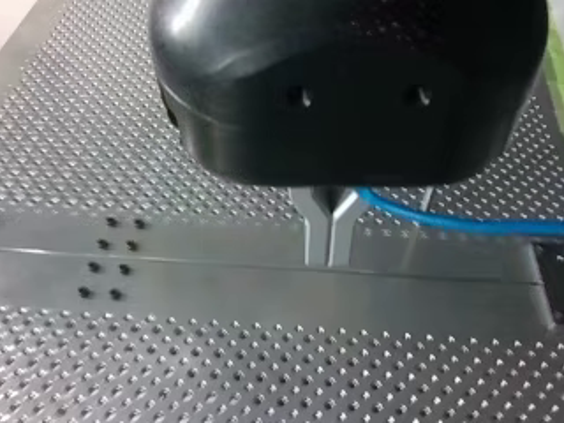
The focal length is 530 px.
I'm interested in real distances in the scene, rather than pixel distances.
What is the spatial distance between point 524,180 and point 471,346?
242mm

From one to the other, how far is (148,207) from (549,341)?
0.426 meters

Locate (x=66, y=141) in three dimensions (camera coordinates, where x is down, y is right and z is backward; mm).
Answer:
(-86, -266, -668)

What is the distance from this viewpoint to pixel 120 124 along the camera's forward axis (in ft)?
2.270

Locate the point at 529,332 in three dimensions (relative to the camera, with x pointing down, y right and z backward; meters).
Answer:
(0.113, 0.231, -0.496)

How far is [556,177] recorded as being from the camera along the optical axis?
0.634 metres

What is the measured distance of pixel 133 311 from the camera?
1.661 feet

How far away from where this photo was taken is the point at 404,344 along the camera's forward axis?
48.6 centimetres

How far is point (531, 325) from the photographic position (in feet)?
1.644

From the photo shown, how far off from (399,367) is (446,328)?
6.2cm

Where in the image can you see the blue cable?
[490,226]

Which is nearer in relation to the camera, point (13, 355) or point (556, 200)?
point (13, 355)

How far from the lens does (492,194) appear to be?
0.614 meters

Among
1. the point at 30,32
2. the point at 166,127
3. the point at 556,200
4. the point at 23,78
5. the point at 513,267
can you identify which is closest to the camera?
the point at 513,267

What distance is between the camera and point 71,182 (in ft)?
2.036

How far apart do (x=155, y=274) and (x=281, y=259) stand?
0.126 m

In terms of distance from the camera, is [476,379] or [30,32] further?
[30,32]

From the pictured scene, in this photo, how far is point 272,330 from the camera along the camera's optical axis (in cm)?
49.4
